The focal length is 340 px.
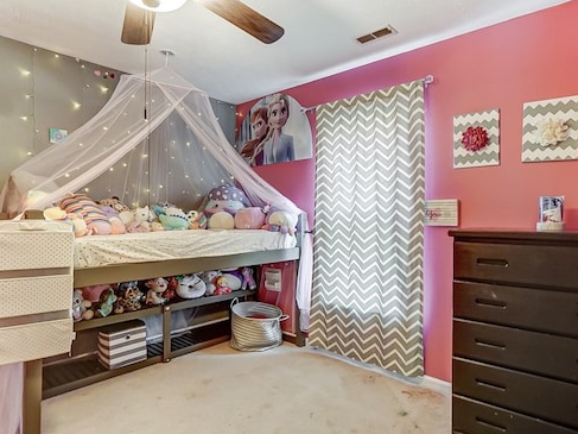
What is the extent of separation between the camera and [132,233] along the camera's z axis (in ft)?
8.92

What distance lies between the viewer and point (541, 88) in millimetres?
1948

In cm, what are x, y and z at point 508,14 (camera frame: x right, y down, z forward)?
(138, -127, 202)

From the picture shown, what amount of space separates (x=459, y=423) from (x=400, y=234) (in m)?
1.24

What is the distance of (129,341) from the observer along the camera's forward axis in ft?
9.24

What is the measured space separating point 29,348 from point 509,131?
2.94 meters

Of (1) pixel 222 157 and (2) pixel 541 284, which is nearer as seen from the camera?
(2) pixel 541 284

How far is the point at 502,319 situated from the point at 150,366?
8.51 ft

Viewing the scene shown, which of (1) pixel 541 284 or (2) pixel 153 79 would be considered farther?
(2) pixel 153 79

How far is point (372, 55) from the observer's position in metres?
2.68

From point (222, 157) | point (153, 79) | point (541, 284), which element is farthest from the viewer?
point (222, 157)

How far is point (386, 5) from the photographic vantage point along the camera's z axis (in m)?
2.00

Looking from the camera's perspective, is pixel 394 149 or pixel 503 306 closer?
pixel 503 306

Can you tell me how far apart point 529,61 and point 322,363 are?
2643 millimetres

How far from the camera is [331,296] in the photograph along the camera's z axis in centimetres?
300

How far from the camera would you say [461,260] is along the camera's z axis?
178cm

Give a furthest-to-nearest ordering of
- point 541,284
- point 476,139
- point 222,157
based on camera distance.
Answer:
1. point 222,157
2. point 476,139
3. point 541,284

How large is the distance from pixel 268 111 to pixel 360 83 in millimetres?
1100

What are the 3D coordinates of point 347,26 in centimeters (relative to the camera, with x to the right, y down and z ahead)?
(40, -128, 226)

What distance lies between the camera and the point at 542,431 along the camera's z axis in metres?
1.51

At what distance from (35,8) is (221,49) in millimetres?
1124

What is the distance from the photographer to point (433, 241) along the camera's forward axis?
242 centimetres

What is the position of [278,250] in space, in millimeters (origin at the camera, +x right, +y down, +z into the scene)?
(-86, 310, 3239)
